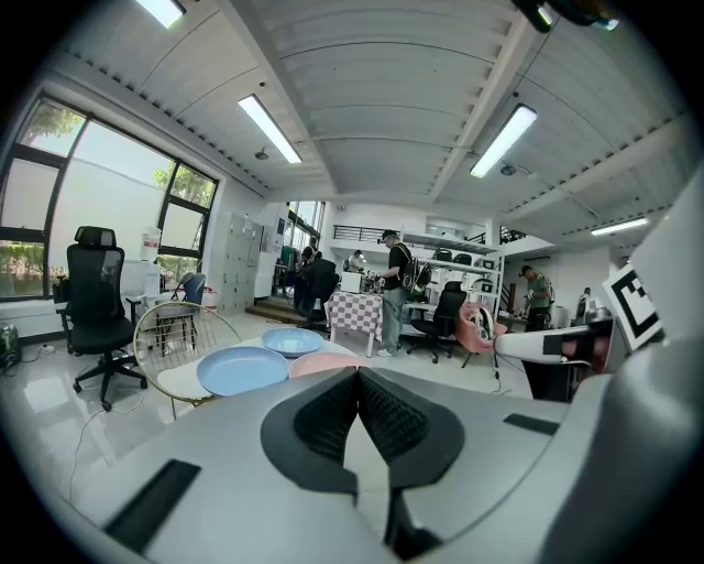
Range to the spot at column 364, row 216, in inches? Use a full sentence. The depth of the spot at column 364, row 216 is 194.1 in.
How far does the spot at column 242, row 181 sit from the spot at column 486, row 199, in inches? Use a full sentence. Taking depth into account, the spot at column 486, row 199 and the spot at column 242, row 181 are 188.3 in apart.
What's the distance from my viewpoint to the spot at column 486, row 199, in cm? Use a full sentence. The spot at column 486, row 199 has a depth from the camera of 251.0 cm.
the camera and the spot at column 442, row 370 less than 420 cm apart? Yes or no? yes
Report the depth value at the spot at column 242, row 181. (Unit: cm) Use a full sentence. From where the picture was taken, the spot at column 242, row 181 is about 259.8 cm away.
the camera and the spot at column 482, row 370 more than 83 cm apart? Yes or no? yes
